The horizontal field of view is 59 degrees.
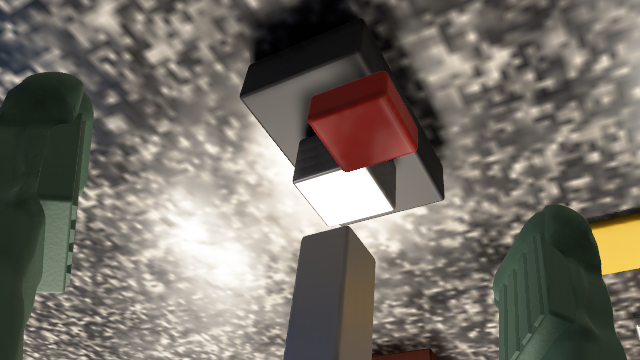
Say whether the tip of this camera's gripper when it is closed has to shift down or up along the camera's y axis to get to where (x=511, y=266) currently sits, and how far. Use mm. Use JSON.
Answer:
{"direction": "down", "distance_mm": 18}

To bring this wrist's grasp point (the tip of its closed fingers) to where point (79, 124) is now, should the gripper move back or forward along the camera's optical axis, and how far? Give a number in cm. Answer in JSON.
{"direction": "back", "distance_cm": 2.5}

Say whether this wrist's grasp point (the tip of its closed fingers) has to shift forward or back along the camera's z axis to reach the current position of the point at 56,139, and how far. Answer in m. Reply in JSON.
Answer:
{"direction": "back", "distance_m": 0.031}

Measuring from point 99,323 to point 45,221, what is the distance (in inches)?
16.86

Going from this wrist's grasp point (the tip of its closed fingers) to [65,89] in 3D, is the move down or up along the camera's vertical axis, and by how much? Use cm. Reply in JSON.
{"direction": "up", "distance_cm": 2.1}

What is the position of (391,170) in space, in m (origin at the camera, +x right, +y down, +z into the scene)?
(0.033, -0.004, 0.262)

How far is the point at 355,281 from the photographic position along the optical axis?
0.209 metres

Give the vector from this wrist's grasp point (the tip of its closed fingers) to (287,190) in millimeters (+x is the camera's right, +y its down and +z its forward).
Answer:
(-17, 3, 195)

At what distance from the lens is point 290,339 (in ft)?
0.642

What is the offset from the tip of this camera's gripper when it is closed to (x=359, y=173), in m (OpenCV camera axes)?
(0.018, -0.006, 0.102)

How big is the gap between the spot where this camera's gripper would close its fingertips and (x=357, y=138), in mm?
41

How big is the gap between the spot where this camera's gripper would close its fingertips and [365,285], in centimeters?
9.1

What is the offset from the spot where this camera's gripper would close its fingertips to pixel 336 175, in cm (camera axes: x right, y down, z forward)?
(0.9, -0.5, 10.4)

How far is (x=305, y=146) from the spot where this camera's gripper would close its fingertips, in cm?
12.4

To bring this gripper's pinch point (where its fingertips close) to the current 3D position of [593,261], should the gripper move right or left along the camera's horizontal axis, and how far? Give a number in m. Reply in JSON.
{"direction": "right", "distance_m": 0.062}

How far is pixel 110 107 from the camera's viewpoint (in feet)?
0.974

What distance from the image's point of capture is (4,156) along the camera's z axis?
3.85 inches

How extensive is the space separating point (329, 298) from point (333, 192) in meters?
0.061

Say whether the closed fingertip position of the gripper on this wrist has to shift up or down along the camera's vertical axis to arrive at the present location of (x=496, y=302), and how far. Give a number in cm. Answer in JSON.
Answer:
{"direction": "down", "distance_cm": 2.8}

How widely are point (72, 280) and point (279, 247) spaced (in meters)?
0.175
